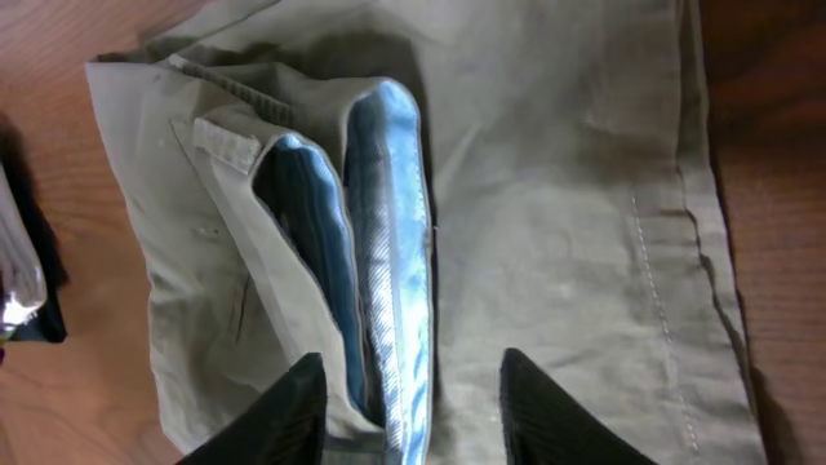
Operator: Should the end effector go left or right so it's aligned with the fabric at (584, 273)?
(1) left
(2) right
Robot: (2)
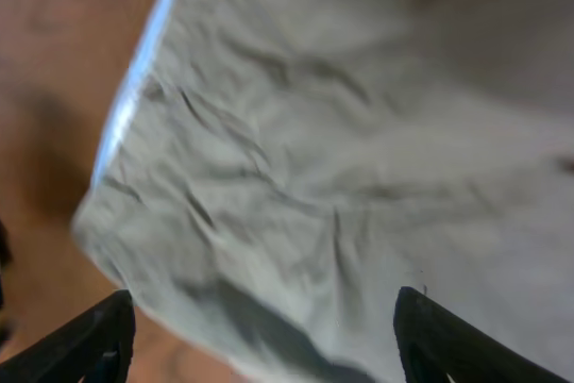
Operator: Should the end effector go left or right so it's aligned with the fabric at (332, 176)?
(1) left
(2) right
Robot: (2)
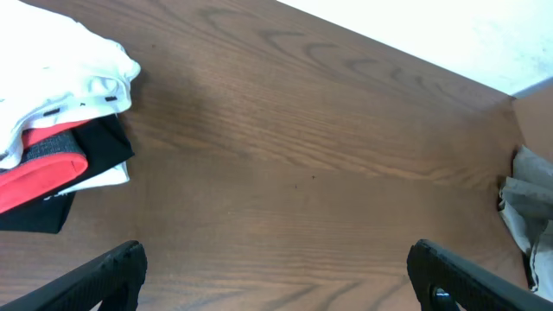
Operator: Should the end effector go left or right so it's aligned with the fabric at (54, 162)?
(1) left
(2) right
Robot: (1)
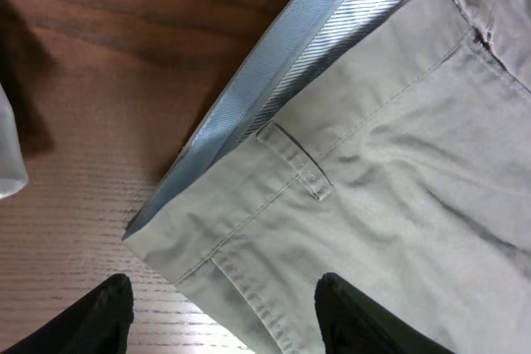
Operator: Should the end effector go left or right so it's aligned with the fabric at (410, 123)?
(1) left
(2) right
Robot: (2)
